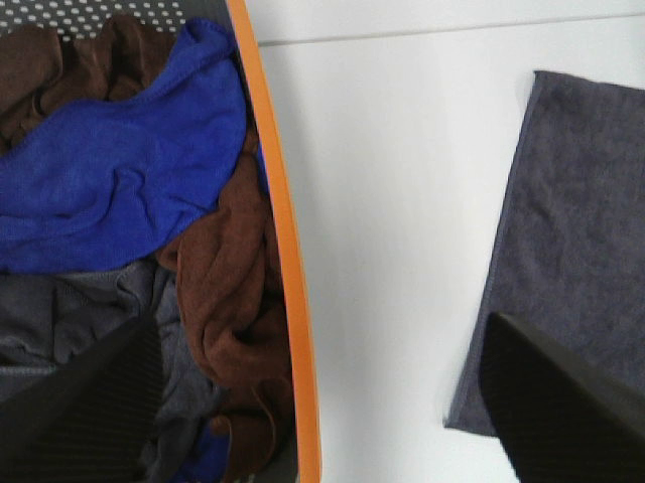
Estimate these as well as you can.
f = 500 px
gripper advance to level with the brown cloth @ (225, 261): 22 cm
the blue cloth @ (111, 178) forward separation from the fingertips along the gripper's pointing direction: 26 cm
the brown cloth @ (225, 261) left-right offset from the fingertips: left: 6 cm
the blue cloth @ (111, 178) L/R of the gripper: left
